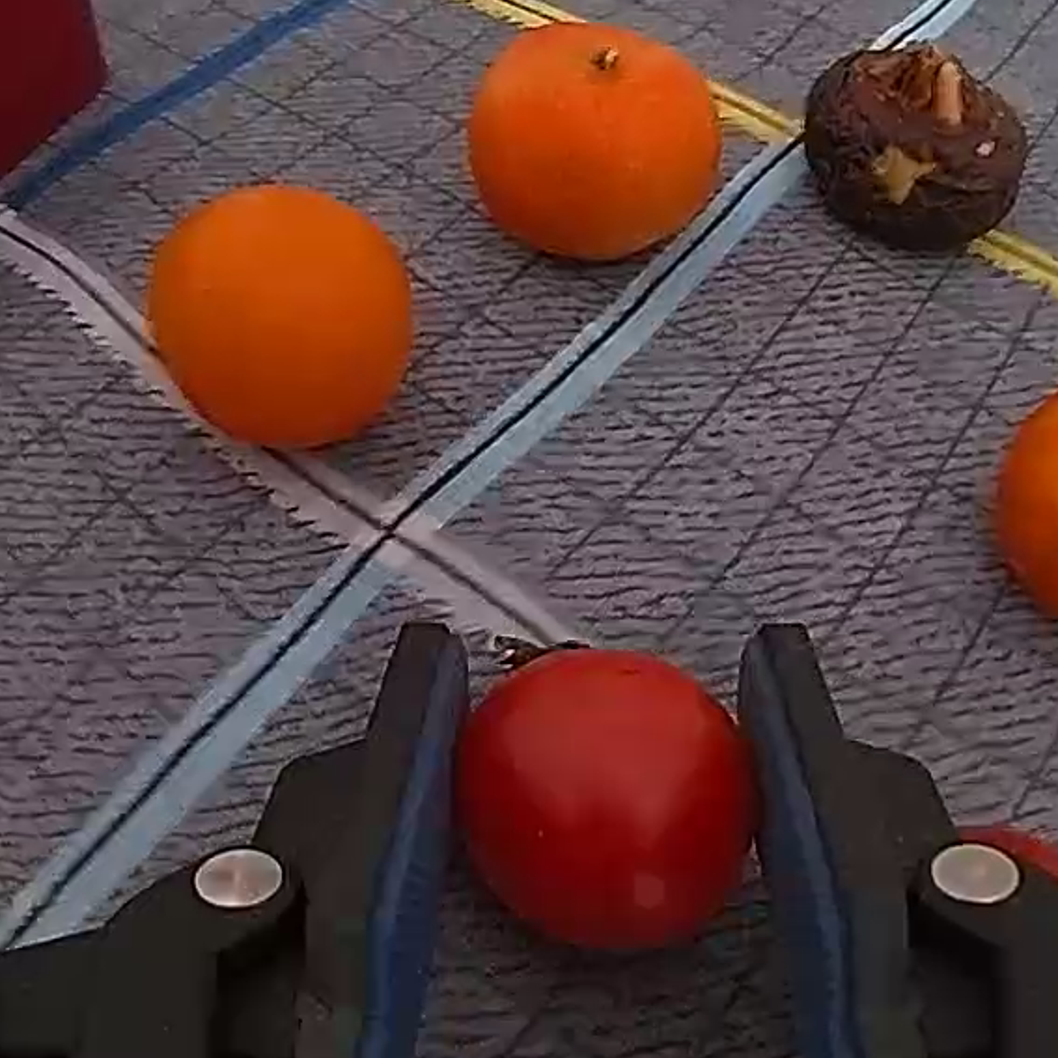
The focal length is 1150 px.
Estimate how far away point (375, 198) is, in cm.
19.0
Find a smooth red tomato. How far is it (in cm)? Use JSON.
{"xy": [609, 803], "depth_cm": 9.9}
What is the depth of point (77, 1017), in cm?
6.5
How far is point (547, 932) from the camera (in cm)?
10.3
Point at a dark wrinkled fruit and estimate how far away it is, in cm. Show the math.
Location: (909, 144)
Edges: (916, 45), (916, 249)
Size in the image = 249 - 45 = 204 px
Actual size ~ 3.4 cm
Distance = focal length * actual size / size in the image = 1150 * 3.4 / 204 = 19.2 cm
